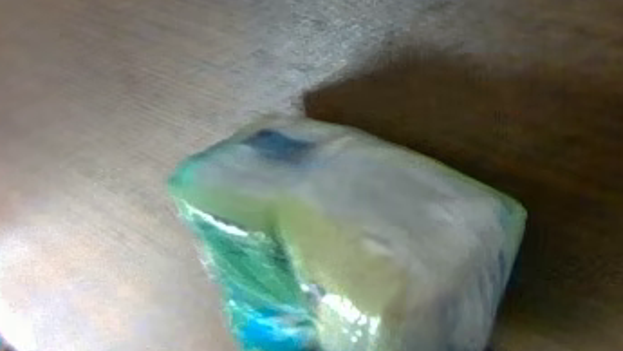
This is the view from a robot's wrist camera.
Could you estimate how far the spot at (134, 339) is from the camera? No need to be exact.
28 centimetres.
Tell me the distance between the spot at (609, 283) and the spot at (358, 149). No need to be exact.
4 centimetres.
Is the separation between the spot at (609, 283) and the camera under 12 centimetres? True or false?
True.
